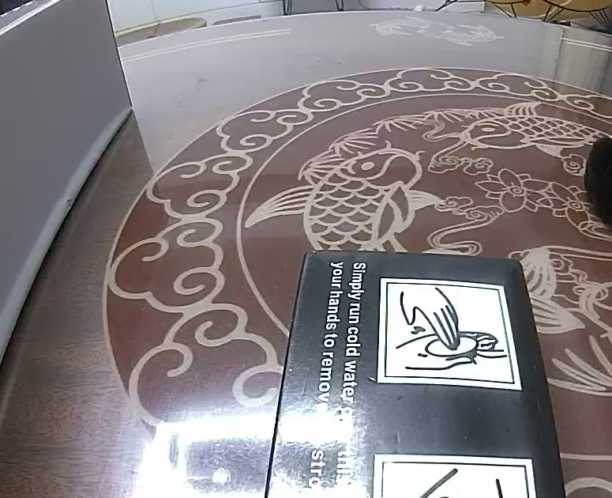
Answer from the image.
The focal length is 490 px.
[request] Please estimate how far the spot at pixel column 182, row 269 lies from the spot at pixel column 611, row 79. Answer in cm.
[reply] 36.8cm
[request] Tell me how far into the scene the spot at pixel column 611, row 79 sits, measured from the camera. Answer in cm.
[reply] 33.6cm
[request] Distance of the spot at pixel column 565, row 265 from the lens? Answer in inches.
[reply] 6.7in
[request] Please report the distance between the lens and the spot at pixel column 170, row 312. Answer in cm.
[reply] 17.0cm
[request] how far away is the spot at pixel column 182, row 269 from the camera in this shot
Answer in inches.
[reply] 7.3in
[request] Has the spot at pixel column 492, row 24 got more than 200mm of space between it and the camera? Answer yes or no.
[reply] Yes
